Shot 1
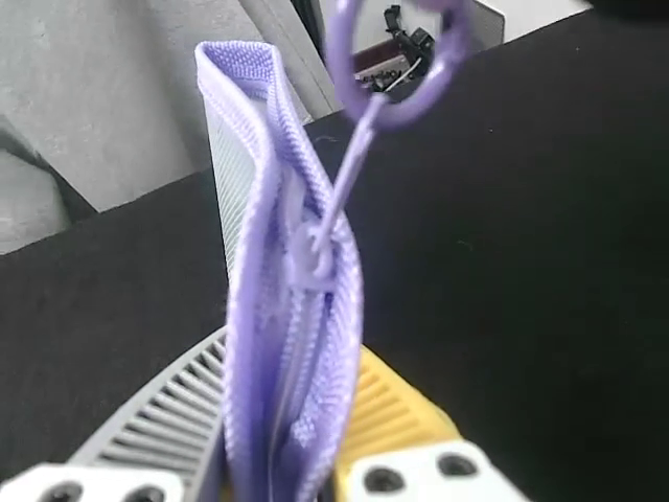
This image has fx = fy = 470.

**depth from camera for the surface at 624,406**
About 0.20m from the camera.

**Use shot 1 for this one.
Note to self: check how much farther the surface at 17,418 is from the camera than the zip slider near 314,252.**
0.22m farther.

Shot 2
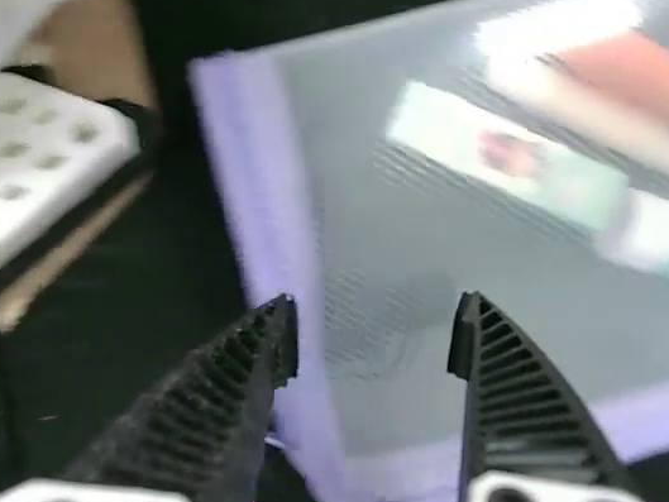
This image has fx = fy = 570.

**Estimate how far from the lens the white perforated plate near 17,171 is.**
0.13m from the camera.

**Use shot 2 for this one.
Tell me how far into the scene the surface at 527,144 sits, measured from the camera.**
Roughly 0.16m from the viewpoint.

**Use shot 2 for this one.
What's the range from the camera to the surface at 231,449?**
Approximately 0.09m.

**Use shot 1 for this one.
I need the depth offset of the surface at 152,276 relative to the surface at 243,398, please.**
Roughly 0.28m farther from the camera.

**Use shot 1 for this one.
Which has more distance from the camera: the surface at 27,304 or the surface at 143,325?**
It would be the surface at 27,304.

